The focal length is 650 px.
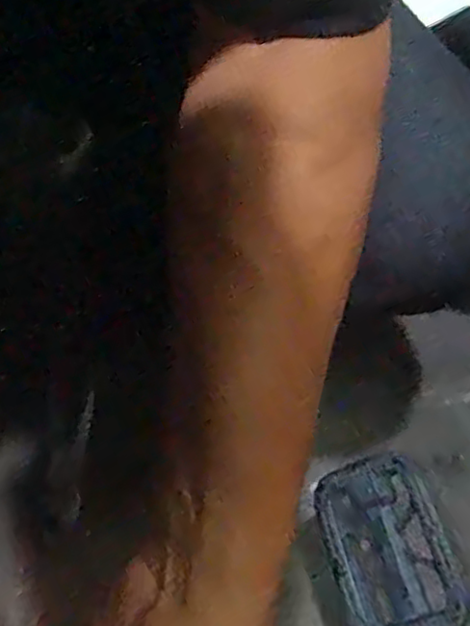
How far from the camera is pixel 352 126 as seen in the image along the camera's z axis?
0.753ft

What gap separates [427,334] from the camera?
0.67m

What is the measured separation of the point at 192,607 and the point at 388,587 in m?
0.20

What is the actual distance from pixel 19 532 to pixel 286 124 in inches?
19.65

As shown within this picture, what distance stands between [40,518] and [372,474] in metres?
0.32

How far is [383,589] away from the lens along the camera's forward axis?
40.8cm

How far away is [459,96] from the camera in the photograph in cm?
57.2

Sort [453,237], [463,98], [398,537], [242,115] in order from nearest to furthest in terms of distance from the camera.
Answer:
[242,115] → [398,537] → [463,98] → [453,237]

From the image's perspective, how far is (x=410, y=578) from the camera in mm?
404

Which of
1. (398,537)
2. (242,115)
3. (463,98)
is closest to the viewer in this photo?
(242,115)

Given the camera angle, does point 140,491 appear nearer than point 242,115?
No

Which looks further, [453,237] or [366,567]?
[453,237]

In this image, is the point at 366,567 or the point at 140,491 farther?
the point at 140,491

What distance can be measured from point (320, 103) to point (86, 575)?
1.585 ft

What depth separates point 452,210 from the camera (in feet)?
2.15

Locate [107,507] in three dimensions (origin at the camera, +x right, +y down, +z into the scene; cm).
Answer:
(-11.2, 15.7, 60.7)

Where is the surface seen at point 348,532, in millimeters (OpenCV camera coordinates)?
(66, 122, 424)

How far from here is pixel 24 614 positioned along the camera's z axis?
571 millimetres

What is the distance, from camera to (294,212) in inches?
9.27

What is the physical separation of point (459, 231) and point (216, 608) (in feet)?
1.70

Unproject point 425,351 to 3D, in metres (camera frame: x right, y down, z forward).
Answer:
(0.185, 0.029, 0.666)

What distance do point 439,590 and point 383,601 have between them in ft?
0.10

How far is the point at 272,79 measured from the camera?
8.77 inches
